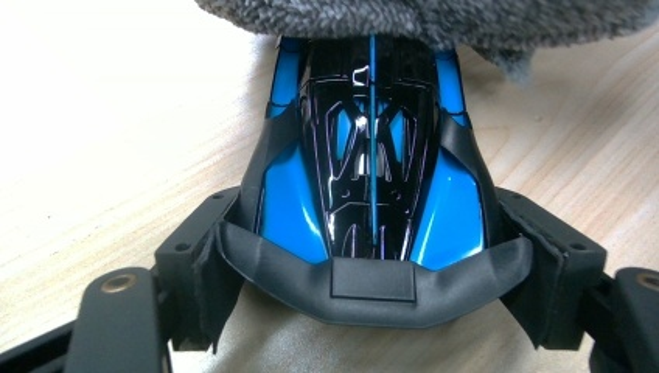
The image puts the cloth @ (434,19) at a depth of 4 inches.
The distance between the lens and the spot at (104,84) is 6 inches.
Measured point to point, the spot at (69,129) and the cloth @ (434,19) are 5 inches apart.
